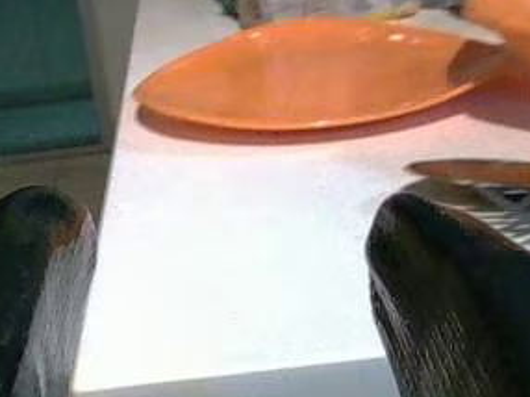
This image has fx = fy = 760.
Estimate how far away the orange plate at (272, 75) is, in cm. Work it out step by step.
Actual span ≈ 20.9 cm
Edges: (152, 75), (490, 75)
Span in the image = 490 - 152 = 338 px
Depth = focal length · actual span / span in the image = 760 · 20.9 / 338 = 47.0 cm
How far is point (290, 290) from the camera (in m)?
0.280
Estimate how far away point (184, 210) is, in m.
0.353
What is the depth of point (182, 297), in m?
0.285
